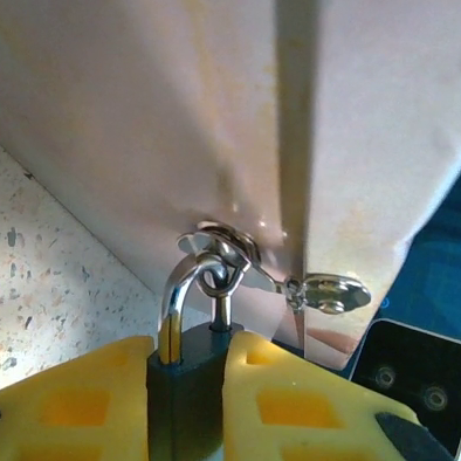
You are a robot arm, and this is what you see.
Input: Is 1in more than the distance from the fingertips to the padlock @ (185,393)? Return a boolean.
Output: true
